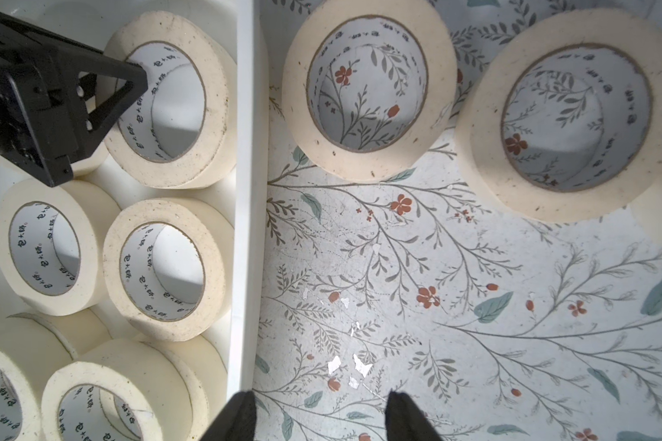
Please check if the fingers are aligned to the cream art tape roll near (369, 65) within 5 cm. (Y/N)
N
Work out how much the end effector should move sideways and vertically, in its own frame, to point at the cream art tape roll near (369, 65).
Move 3.2 cm right and 10.2 cm up.
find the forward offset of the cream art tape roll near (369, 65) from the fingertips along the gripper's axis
About 19.7 cm, forward only.
